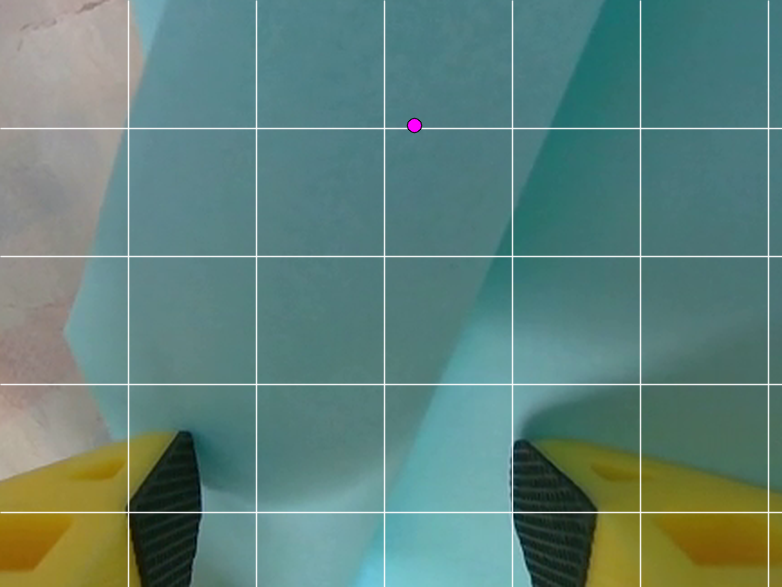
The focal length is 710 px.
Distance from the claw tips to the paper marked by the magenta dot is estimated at 4.9 cm.
